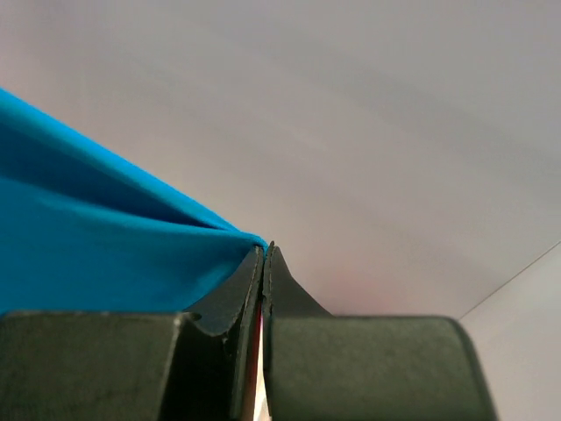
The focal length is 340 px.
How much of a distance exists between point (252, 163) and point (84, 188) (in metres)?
0.451

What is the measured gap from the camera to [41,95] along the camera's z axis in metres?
0.703

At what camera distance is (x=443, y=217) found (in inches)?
20.11

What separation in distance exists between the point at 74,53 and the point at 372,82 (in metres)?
0.537

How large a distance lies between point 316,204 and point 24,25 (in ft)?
2.029

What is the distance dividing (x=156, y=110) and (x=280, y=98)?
24.9cm

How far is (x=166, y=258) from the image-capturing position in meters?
0.167

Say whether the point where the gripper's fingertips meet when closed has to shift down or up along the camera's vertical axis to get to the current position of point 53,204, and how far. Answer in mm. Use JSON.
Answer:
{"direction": "up", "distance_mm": 22}

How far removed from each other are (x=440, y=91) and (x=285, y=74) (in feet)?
0.701

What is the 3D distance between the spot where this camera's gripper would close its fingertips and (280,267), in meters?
0.036

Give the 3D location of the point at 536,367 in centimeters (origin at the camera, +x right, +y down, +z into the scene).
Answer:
(30.3, 18.0, 40.2)

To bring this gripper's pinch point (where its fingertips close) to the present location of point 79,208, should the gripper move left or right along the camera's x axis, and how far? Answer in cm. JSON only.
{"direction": "left", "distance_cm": 9.3}

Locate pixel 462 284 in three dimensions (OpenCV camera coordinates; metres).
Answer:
(0.294, 0.112, 0.552)

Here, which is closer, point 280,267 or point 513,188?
point 280,267

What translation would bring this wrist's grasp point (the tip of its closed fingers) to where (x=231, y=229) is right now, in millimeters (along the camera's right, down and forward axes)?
(-15, -11, 1)

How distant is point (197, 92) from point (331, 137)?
239 millimetres

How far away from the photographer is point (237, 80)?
0.535m

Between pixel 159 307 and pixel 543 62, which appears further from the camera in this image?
pixel 543 62

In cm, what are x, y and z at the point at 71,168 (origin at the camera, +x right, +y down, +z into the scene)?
(-9.7, -2.2, 15.7)

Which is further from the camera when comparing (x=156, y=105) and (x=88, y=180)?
(x=156, y=105)

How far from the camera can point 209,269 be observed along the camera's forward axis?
163 millimetres

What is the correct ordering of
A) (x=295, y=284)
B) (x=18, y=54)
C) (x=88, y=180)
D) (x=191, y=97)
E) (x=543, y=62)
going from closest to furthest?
(x=295, y=284) → (x=88, y=180) → (x=543, y=62) → (x=191, y=97) → (x=18, y=54)

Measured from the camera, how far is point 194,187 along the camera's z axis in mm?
690

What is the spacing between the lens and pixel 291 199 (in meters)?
0.611

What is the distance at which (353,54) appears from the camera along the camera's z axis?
1.487ft

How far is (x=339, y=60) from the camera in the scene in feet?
1.519

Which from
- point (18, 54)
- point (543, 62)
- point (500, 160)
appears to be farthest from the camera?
point (18, 54)
